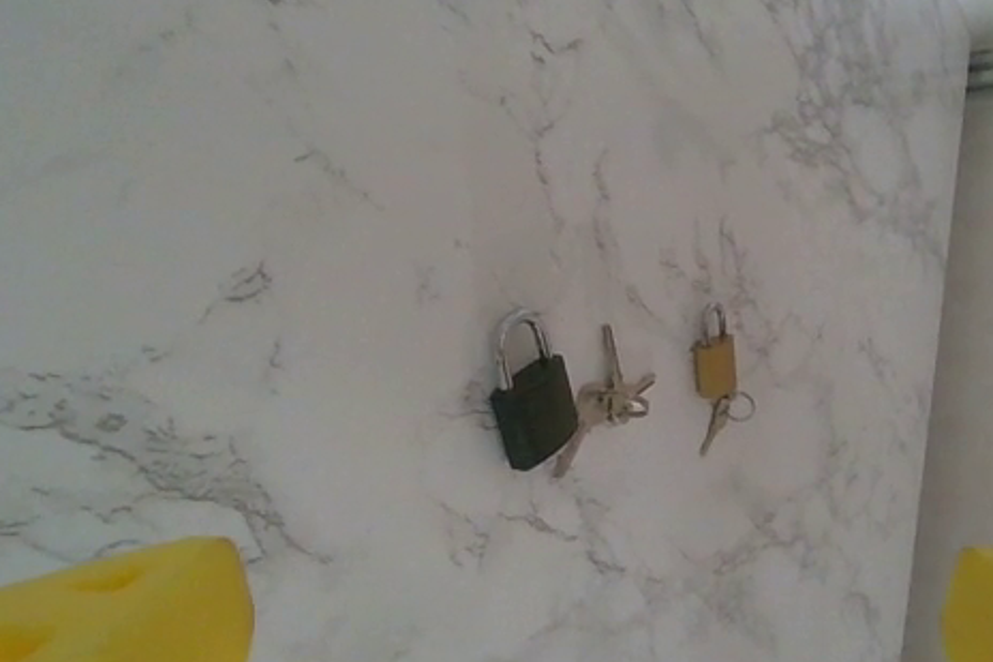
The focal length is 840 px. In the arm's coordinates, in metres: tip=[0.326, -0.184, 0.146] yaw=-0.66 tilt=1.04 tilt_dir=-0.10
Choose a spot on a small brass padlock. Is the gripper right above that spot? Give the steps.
Small brass padlock: pixel (715, 365)
Spot straight below the gripper: (64, 449)
Gap right in the image ≈ 0.271 m
Gap up in the image ≈ 0.001 m
Image right, in the arm's axes = (cos(yaw), sin(yaw)) = (cos(-0.66), sin(-0.66)) = (0.790, -0.613)
Image up, in the arm's axes = (-sin(yaw), cos(yaw)) = (0.613, 0.790)
Move = gap right · image right + gap up · image up = 0.271 · (0.790, -0.613) + 0.001 · (0.613, 0.790) = (0.215, -0.165) m
New position = tip + move = (0.326, -0.184) + (0.215, -0.165) = (0.541, -0.349) m
Length of the move = √(0.215² + (-0.165)²) = 0.271 m
Lined up (within 0.02 m)? 0.271 ≥ 0.02, so no
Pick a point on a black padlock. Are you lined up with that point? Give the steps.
Black padlock: pixel (531, 399)
Spot straight below the gripper: (64, 449)
Gap right in the image ≈ 0.136 m
Gap up in the image ≈ -0.001 m
Image right, in the arm's axes = (cos(yaw), sin(yaw)) = (cos(-0.66), sin(-0.66)) = (0.790, -0.613)
Image up, in the arm's axes = (-sin(yaw), cos(yaw)) = (0.613, 0.790)
Move = gap right · image right + gap up · image up = 0.136 · (0.790, -0.613) + (-0.001) · (0.613, 0.790) = (0.107, -0.084) m
New position = tip + move = (0.326, -0.184) + (0.107, -0.084) = (0.433, -0.268) m
Length of the move = √(0.107² + (-0.084)²) = 0.136 m
Lined up (within 0.02 m)? 0.136 ≥ 0.02, so no
